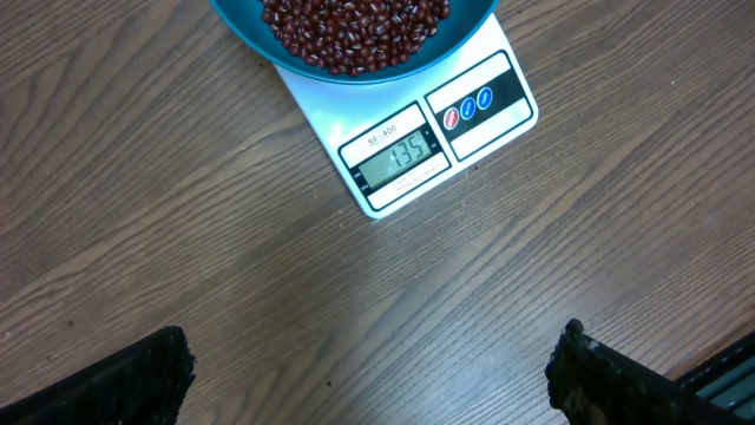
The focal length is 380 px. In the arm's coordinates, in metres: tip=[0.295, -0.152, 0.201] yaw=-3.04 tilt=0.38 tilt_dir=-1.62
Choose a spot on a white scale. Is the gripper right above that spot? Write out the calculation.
White scale: pixel (407, 129)
Where the gripper would land: (361, 234)
Error right in the image ~ 0.032 m
Error up in the image ~ 0.081 m
Image right, in the arm's axes = (cos(yaw), sin(yaw)) = (cos(-3.04), sin(-3.04)) = (-0.995, -0.101)
Image up, in the arm's axes = (-sin(yaw), cos(yaw)) = (0.101, -0.995)
Move = error right * image right + error up * image up = 0.032 * (-0.995, -0.101) + 0.081 * (0.101, -0.995) = (-0.024, -0.084) m
New position = tip + move = (0.295, -0.152) + (-0.024, -0.084) = (0.271, -0.236) m
Length of the move = sqrt((-0.024)**2 + (-0.084)**2) = 0.087 m
Lined up (within 0.02 m)? 0.087 >= 0.02, so no
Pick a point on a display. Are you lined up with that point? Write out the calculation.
Display: pixel (407, 152)
Where the gripper would land: (361, 234)
Error right in the image ~ 0.034 m
Error up in the image ~ 0.064 m
Image right, in the arm's axes = (cos(yaw), sin(yaw)) = (cos(-3.04), sin(-3.04)) = (-0.995, -0.101)
Image up, in the arm's axes = (-sin(yaw), cos(yaw)) = (0.101, -0.995)
Move = error right * image right + error up * image up = 0.034 * (-0.995, -0.101) + 0.064 * (0.101, -0.995) = (-0.027, -0.067) m
New position = tip + move = (0.295, -0.152) + (-0.027, -0.067) = (0.268, -0.219) m
Length of the move = sqrt((-0.027)**2 + (-0.067)**2) = 0.072 m
Lined up (within 0.02 m)? 0.072 >= 0.02, so no
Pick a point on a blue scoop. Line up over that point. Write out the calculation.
Blue scoop: pixel (467, 24)
Where the gripper would land: (361, 234)
Error right in the image ~ 0.056 m
Error up in the image ~ 0.129 m
Image right, in the arm's axes = (cos(yaw), sin(yaw)) = (cos(-3.04), sin(-3.04)) = (-0.995, -0.101)
Image up, in the arm's axes = (-sin(yaw), cos(yaw)) = (0.101, -0.995)
Move = error right * image right + error up * image up = 0.056 * (-0.995, -0.101) + 0.129 * (0.101, -0.995) = (-0.043, -0.134) m
New position = tip + move = (0.295, -0.152) + (-0.043, -0.134) = (0.252, -0.286) m
Length of the move = sqrt((-0.043)**2 + (-0.134)**2) = 0.141 m
Lined up before the move (within 0.02 m)? 0.141 >= 0.02, so no
